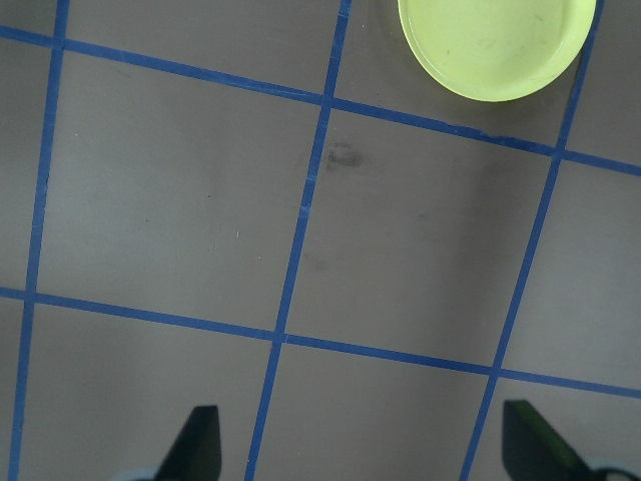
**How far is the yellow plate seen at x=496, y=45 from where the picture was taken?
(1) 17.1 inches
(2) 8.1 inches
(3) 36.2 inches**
1

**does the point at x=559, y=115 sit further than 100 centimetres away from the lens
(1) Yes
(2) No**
2

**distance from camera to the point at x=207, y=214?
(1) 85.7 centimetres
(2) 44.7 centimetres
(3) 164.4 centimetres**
2

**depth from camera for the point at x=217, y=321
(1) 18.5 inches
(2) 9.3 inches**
1

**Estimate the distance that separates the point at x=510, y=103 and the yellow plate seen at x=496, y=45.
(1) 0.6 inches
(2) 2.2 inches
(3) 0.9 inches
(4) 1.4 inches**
2

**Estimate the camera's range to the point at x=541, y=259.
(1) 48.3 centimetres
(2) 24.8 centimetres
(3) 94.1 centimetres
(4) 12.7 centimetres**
1

